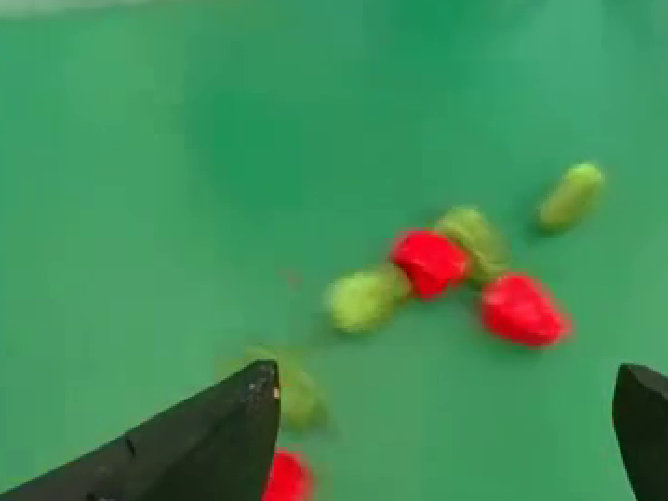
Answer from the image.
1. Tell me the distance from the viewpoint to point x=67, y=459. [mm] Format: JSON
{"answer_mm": 240}
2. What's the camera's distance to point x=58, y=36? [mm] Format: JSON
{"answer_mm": 353}
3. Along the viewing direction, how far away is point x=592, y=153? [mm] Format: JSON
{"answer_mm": 336}
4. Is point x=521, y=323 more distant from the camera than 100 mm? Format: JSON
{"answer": true}
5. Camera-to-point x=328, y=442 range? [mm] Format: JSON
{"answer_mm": 247}
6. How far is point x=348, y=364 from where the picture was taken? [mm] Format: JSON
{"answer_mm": 265}
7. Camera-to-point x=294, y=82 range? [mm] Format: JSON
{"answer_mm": 348}
